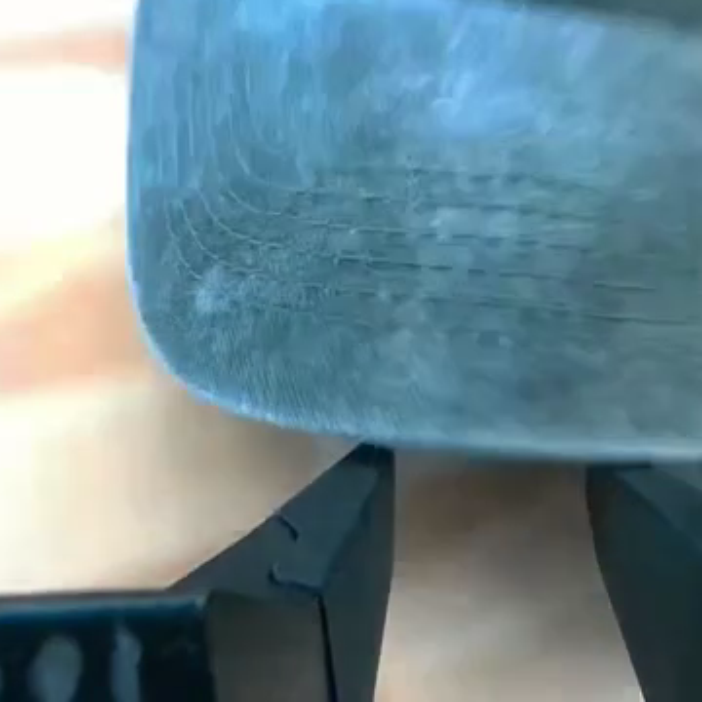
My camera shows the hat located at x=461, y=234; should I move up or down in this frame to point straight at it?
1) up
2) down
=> 1
